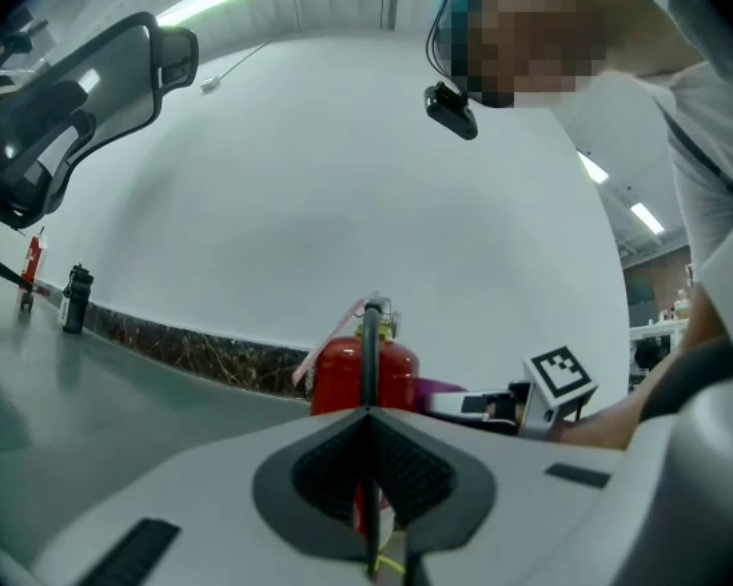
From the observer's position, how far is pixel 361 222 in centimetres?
42.5

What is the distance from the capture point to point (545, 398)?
0.407 feet

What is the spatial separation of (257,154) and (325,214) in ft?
1.098

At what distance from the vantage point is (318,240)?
0.412 meters

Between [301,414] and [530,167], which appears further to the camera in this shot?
[530,167]

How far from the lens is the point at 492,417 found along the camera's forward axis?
0.158 m

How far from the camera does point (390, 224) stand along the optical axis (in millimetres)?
425

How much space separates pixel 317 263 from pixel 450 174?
0.412 m

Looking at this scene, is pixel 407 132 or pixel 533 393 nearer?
pixel 533 393

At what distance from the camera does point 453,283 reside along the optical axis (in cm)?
39.4

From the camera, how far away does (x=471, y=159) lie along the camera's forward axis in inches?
19.32

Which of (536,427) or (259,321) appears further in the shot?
(259,321)

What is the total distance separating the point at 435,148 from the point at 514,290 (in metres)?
0.443

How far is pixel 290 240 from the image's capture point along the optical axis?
0.411 meters

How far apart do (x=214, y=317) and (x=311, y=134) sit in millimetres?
565

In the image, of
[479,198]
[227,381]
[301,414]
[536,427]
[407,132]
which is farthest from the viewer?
[407,132]

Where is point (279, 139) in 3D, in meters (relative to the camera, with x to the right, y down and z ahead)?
(-0.261, -0.467, 0.511)

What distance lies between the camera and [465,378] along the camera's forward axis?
348 mm

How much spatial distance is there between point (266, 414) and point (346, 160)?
575 millimetres

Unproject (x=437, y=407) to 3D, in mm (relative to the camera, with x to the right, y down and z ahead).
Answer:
(79, 128, 197)

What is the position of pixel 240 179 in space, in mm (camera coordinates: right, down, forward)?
(-340, -314, 467)

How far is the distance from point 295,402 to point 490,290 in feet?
1.454

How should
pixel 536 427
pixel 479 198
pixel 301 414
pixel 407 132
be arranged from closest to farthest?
1. pixel 536 427
2. pixel 301 414
3. pixel 479 198
4. pixel 407 132
